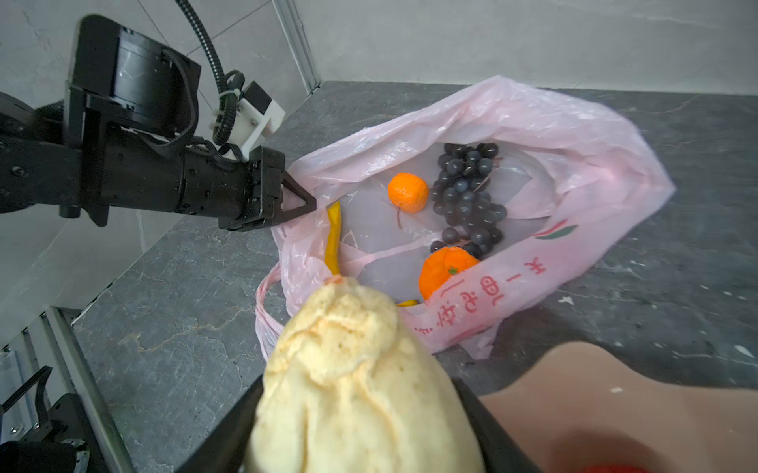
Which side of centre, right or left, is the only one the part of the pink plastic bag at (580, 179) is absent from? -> Left.
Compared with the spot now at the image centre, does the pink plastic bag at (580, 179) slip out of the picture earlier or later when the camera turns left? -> Earlier.
